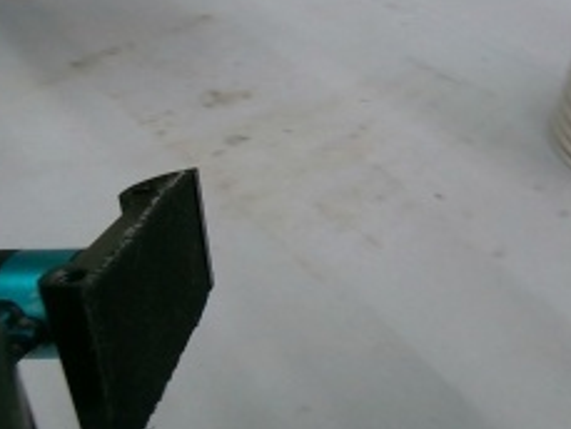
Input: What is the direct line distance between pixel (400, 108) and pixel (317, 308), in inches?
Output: around 4.2 in
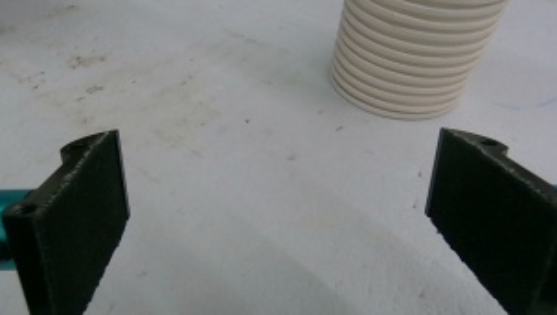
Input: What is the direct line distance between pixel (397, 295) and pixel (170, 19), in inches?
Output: around 8.8 in
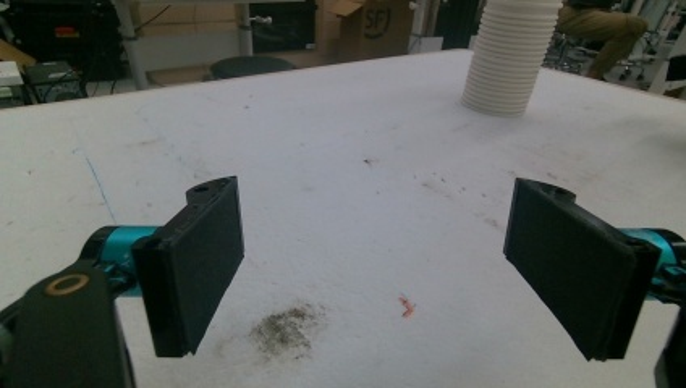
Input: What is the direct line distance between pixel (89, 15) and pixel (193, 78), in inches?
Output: around 26.7 in
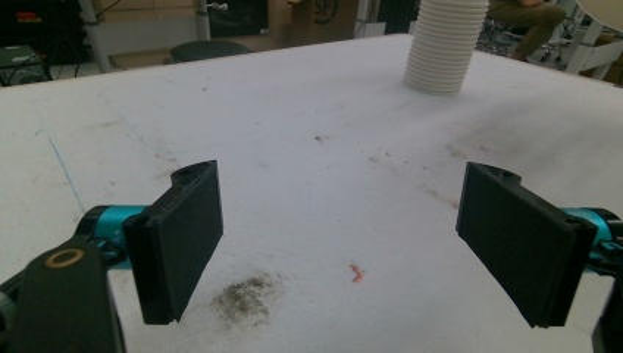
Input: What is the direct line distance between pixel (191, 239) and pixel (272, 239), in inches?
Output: around 3.7 in
